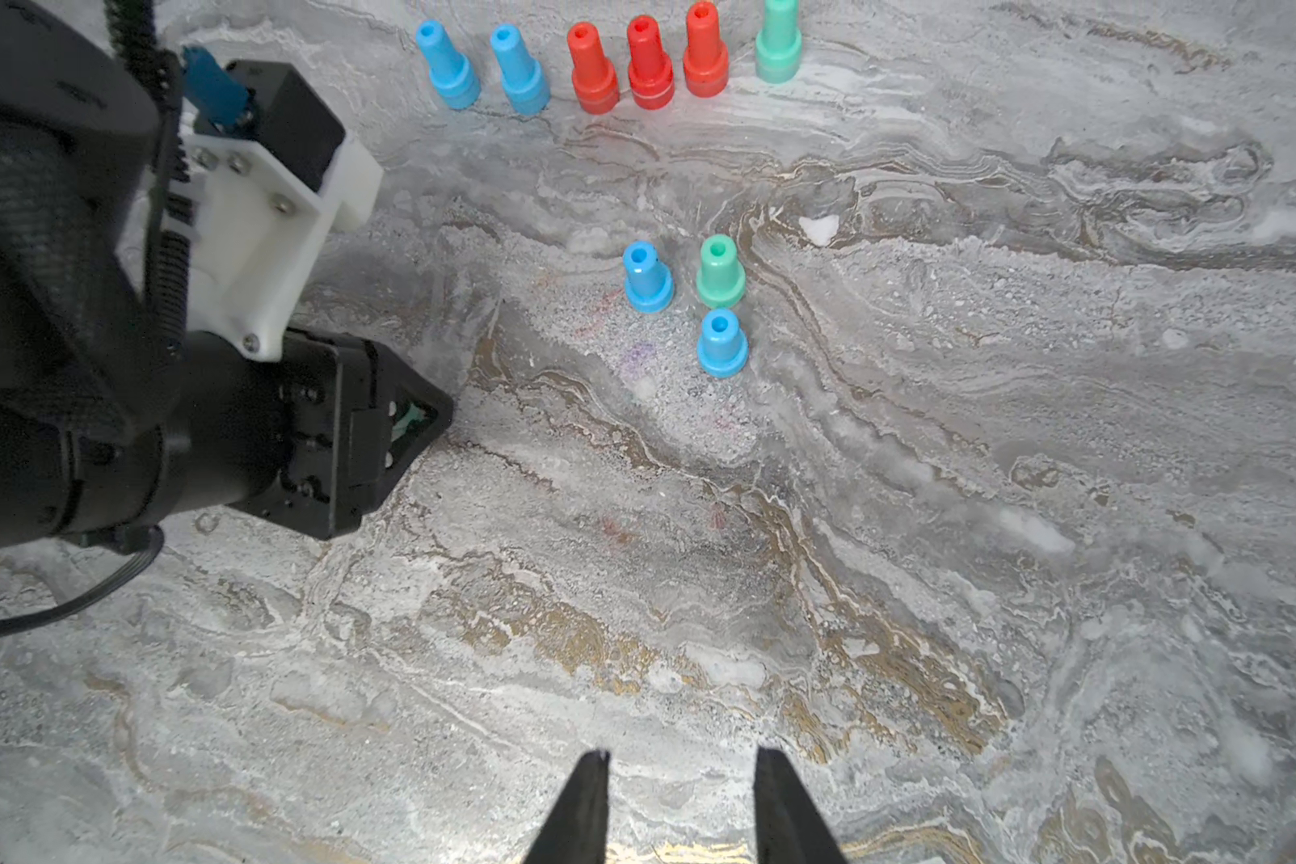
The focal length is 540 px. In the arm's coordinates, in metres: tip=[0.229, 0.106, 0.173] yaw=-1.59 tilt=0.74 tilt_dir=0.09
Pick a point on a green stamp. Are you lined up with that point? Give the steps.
Green stamp: pixel (720, 274)
Where the gripper would land if lowered straight down: (725, 691)
Error right in the image ~ 0.001 m
Error up in the image ~ 0.183 m
Image right, in the arm's axes = (cos(yaw), sin(yaw)) = (cos(-1.59), sin(-1.59)) = (-0.019, -1.000)
Image up, in the arm's axes = (-sin(yaw), cos(yaw)) = (1.000, -0.019)
Move = error right * image right + error up * image up = 0.001 * (-0.019, -1.000) + 0.183 * (1.000, -0.019) = (0.183, -0.004) m
Goal = tip + move = (0.229, 0.106) + (0.183, -0.004) = (0.412, 0.102) m
Distance to move = sqrt(0.183**2 + (-0.004)**2) = 0.183 m
Lined up (within 0.02 m)? 0.183 >= 0.02, so no
